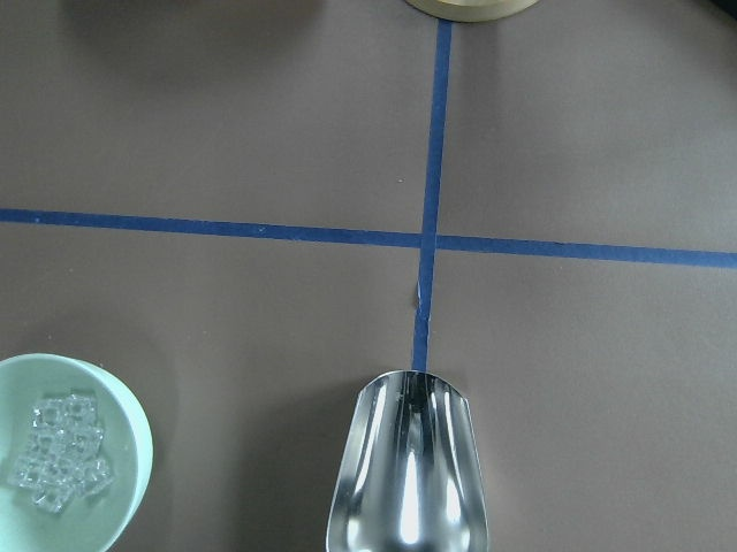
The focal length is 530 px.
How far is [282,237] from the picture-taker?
378 millimetres

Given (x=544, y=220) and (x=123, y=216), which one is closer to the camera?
(x=544, y=220)

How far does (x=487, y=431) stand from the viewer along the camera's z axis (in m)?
0.360

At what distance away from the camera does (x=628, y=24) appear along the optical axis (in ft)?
1.202

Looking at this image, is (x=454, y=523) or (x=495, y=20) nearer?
(x=454, y=523)

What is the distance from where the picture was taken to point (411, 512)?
1.091ft

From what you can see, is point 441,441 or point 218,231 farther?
point 218,231

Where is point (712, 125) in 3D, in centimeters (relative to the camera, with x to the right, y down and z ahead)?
(23.1, -10.0, 35.8)

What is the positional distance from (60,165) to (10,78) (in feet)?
0.263

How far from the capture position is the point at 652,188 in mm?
359

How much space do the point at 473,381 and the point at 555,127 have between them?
0.183 metres

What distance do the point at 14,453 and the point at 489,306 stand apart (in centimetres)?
35.0

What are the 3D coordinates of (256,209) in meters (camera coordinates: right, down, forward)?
(-0.081, -0.046, 0.380)

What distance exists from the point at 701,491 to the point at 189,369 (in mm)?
354

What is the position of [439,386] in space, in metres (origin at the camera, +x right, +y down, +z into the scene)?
(0.046, 0.075, 0.355)

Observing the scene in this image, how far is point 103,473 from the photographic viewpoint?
1.210 feet

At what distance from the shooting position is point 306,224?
377 millimetres

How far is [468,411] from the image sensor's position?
358 millimetres

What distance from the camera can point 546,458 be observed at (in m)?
0.354

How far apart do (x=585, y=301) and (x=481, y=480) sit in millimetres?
138

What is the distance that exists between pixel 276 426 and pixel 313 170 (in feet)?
0.595

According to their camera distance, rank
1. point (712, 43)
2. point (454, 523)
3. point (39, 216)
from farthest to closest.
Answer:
1. point (39, 216)
2. point (712, 43)
3. point (454, 523)

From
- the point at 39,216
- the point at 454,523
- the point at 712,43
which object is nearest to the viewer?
the point at 454,523
